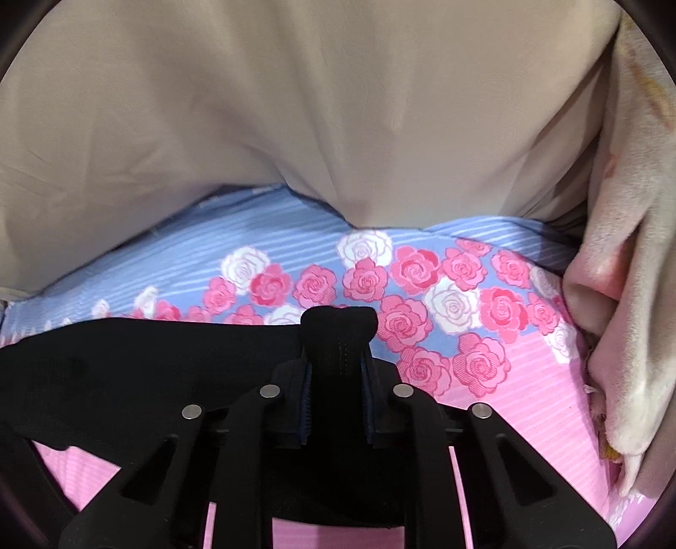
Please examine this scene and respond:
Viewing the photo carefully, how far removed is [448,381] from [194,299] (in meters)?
0.176

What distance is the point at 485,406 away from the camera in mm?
67

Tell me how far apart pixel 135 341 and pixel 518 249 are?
0.293 meters

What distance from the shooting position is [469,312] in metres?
0.148

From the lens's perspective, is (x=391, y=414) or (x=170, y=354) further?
(x=170, y=354)

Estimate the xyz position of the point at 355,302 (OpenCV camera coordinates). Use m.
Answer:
(0.008, 0.016, 0.156)

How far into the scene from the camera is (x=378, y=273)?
16.8 cm

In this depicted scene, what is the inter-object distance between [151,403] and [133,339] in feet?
0.171

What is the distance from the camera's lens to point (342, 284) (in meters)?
0.165

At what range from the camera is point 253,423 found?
6.1cm

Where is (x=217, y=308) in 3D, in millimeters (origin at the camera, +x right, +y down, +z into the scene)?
(-85, 22, 162)

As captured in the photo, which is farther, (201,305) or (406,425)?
(201,305)

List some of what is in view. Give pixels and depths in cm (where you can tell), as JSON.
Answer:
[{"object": "pants", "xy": [127, 359], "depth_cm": 13.0}, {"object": "blanket", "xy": [625, 296]}, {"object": "bedsheet", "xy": [528, 401]}, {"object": "beige cover", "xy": [296, 106]}]

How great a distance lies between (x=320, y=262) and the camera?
0.574ft

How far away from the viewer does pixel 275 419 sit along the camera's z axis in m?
0.068

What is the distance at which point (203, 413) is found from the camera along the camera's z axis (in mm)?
63

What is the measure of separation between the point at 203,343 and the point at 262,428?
10.4cm

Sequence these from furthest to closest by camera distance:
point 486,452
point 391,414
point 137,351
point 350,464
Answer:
point 137,351
point 350,464
point 391,414
point 486,452
